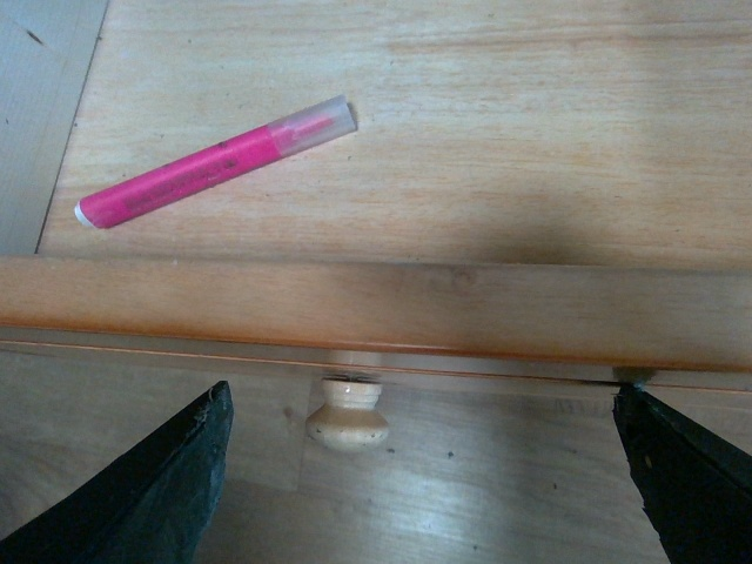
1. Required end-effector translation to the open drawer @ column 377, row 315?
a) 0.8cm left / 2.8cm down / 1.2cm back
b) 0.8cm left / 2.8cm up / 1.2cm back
b) 0.8cm left / 2.8cm up / 1.2cm back
